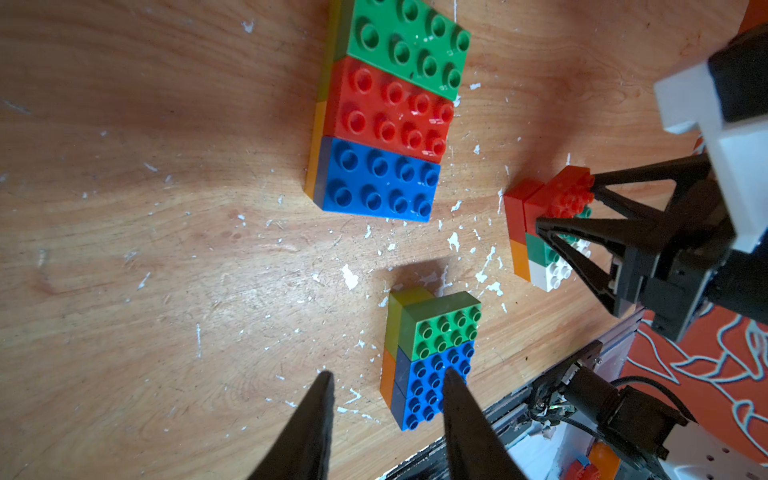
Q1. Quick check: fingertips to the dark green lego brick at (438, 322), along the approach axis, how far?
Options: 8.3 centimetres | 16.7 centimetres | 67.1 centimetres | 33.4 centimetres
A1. 8.3 centimetres

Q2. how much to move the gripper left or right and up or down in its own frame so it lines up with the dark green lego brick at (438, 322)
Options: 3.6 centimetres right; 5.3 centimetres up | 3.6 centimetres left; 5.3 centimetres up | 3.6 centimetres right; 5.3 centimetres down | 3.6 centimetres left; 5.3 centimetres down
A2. 3.6 centimetres right; 5.3 centimetres down

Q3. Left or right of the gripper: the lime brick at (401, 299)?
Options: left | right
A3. right

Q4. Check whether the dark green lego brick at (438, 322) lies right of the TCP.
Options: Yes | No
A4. Yes

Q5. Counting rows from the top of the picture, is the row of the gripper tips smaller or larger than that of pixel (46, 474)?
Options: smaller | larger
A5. smaller

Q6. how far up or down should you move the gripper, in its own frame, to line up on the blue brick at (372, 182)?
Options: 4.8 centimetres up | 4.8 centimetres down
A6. 4.8 centimetres up

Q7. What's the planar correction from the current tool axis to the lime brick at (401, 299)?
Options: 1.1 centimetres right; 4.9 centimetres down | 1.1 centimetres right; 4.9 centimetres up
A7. 1.1 centimetres right; 4.9 centimetres down

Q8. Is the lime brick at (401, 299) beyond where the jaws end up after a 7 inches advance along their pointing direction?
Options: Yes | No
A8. No

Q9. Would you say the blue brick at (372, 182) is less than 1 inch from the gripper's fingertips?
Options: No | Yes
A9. No

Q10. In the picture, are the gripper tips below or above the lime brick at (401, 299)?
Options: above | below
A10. below

